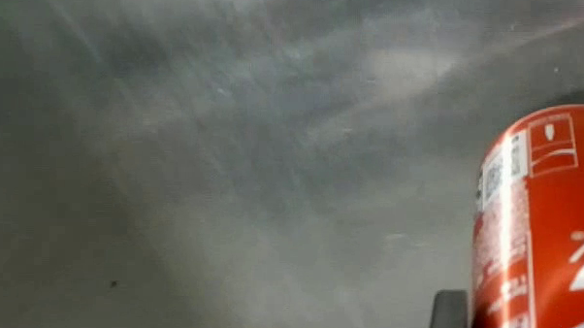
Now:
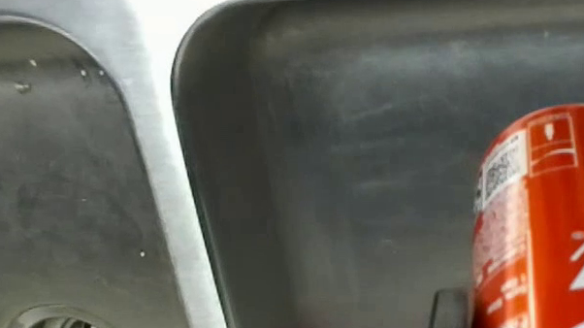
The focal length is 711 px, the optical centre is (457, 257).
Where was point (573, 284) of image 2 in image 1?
moved
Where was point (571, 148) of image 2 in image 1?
moved
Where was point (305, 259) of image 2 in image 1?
[257, 295]
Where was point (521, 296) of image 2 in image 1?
moved
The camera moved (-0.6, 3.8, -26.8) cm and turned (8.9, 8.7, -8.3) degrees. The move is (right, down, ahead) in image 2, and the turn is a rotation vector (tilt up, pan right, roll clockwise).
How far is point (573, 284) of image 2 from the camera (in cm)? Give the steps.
Same point in image 1: it moved, so can't triangulate
Estimated depth ≈ 12.9 cm
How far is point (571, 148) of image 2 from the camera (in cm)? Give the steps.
Same point in image 1: it moved, so can't triangulate
Estimated depth ≈ 16.1 cm
